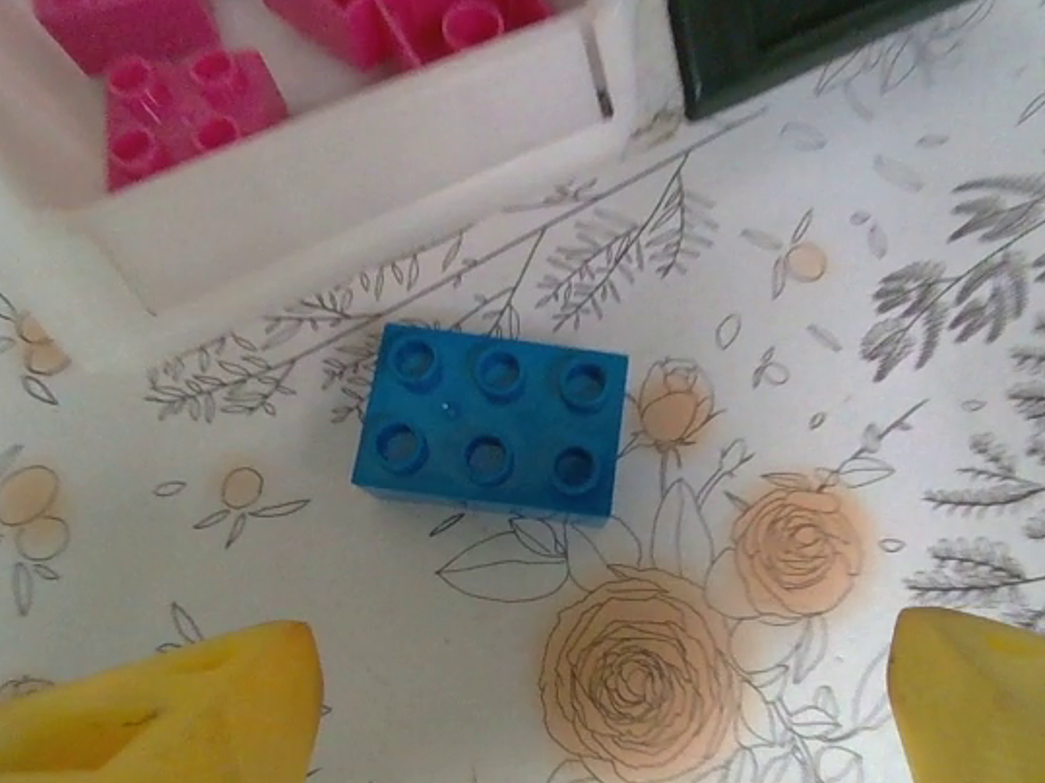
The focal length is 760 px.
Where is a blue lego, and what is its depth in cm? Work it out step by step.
Pixel: (487, 423)
Edge pixels: (369, 408), (619, 439)
Size in the image = sqrt((619 - 369)**2 + (439 - 408)**2) = 252 px
Physical size ~ 4.7 cm
Depth = focal length * physical size / size in the image = 760 * 4.7 / 252 = 14.2 cm
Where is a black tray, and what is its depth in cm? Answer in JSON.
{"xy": [766, 6], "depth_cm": 14.6}
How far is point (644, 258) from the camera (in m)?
0.173
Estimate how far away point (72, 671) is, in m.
0.142
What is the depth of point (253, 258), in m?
0.129
